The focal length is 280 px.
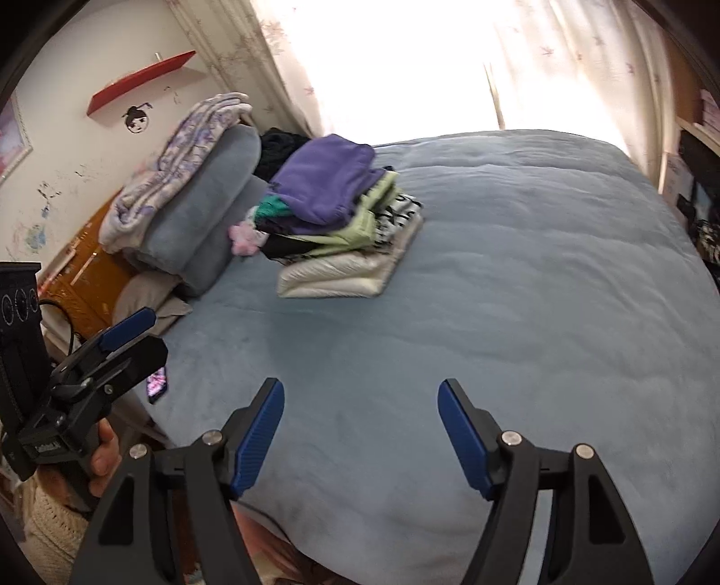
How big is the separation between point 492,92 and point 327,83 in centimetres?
79.9

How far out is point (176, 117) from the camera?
37.74 inches

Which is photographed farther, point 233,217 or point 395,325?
point 233,217

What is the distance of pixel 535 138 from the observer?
76.5 centimetres

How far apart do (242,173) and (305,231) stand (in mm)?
535

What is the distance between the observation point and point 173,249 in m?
0.69

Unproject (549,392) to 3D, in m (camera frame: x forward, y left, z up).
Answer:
(0.312, -0.264, -0.117)

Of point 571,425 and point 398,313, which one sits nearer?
point 571,425

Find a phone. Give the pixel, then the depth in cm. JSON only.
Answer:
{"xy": [157, 383], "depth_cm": 61.6}

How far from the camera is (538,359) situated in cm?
34.8

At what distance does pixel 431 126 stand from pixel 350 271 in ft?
3.33

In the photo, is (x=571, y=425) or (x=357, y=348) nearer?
(x=571, y=425)

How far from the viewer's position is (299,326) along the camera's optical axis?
57.0 cm

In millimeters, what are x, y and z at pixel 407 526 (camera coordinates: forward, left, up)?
(263, -57, -271)

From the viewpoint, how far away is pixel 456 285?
0.50m

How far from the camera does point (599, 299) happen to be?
0.35 meters

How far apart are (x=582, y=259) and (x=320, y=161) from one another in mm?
599

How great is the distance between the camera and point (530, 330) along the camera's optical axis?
1.255 ft
